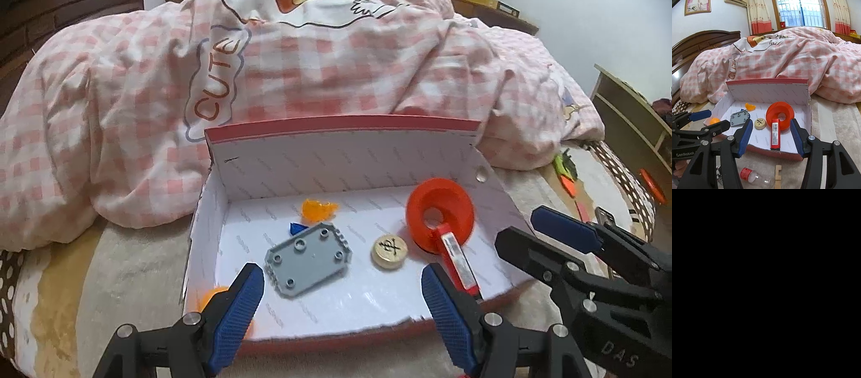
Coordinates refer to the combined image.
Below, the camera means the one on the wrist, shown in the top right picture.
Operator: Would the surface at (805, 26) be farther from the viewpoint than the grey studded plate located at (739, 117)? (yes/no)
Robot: yes
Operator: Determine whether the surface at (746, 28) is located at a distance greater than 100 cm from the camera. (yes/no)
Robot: yes
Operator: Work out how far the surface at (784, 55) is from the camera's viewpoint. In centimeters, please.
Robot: 24.6 cm
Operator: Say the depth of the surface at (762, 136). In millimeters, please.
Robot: 199 mm
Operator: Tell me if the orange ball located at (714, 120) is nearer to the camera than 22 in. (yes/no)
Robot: yes
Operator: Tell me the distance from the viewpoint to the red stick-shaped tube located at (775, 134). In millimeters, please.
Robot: 173 mm
